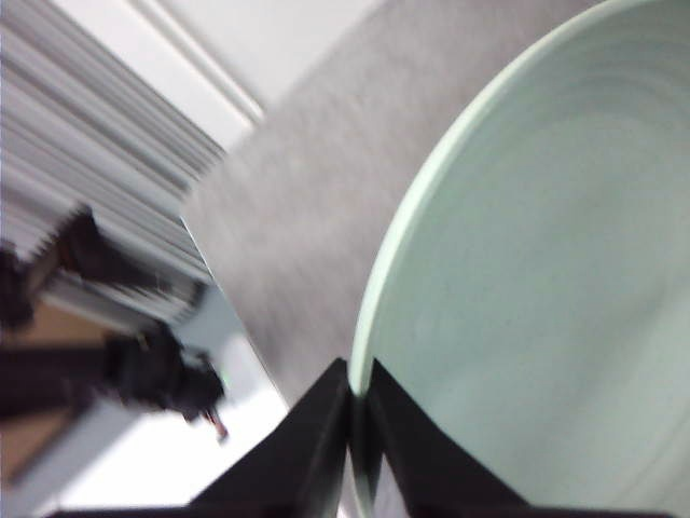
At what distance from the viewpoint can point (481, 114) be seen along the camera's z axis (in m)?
0.102

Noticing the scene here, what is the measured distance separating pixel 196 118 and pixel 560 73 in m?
1.498

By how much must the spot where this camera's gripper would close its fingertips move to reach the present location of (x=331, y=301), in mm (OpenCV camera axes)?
(-27, 22, 450)

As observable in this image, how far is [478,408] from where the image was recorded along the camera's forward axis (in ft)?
0.517

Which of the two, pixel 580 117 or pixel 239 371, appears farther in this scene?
pixel 239 371

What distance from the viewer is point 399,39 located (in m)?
0.718

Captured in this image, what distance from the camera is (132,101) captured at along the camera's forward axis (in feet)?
4.423

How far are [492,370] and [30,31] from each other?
1388 millimetres

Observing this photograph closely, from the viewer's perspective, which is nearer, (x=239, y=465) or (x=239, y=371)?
(x=239, y=465)

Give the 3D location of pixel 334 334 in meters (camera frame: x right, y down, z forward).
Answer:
(-0.022, 0.087, 0.551)

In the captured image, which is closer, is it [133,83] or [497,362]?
[497,362]

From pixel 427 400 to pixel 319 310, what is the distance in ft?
1.435

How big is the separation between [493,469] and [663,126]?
0.413 ft

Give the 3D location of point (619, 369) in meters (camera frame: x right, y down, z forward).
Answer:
(0.102, 0.043, 0.188)

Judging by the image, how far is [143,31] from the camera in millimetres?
1257

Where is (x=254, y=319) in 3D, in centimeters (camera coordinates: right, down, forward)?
(-12.6, 7.9, 62.0)

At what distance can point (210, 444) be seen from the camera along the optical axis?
1.893 ft

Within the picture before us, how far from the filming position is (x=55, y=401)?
0.434 m

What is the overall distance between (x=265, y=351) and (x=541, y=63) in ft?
1.723

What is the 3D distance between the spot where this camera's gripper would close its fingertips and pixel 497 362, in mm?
57

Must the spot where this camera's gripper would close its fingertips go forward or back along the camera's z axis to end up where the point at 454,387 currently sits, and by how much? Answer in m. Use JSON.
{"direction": "forward", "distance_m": 0.026}

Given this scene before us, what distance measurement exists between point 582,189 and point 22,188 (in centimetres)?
151.1

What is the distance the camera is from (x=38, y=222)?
1.381 meters

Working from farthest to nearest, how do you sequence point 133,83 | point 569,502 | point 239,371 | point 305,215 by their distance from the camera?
point 133,83
point 305,215
point 239,371
point 569,502

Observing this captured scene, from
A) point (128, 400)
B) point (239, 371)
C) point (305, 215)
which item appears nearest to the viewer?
point (128, 400)

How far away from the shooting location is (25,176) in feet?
4.253

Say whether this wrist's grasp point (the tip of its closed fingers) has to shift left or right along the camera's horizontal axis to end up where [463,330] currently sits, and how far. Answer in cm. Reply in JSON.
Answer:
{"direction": "right", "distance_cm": 3.2}
